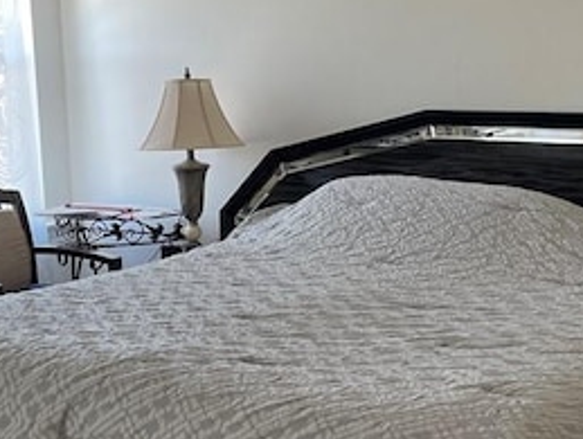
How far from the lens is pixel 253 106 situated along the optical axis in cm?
442

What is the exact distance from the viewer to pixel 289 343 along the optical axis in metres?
2.51

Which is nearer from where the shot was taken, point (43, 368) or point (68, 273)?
point (43, 368)

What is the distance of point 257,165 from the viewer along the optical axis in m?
4.40

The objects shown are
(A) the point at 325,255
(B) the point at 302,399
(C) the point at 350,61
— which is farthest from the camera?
(C) the point at 350,61

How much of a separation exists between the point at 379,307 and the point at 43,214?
2232 mm

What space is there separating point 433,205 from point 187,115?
1172 millimetres

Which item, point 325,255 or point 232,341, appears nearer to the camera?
point 232,341

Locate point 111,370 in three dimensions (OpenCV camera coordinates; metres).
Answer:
(-0.36, 0.30, 2.33)

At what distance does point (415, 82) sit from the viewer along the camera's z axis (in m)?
3.97

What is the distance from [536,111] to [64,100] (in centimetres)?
220

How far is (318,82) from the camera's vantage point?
421 cm

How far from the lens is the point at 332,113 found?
419 centimetres

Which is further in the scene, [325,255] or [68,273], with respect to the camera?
[68,273]

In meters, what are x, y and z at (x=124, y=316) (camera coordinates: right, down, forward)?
(-0.40, 0.23, 2.80)

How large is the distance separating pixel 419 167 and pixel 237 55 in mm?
963

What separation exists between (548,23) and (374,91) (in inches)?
28.8

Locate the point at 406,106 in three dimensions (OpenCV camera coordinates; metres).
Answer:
(0.42, -0.41, 4.00)

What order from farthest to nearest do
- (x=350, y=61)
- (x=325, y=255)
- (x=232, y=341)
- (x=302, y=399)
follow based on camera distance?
1. (x=350, y=61)
2. (x=325, y=255)
3. (x=232, y=341)
4. (x=302, y=399)

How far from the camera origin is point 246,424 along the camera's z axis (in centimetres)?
206

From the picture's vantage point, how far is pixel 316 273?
323cm

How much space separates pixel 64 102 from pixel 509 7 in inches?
83.8

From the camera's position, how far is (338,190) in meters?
3.72
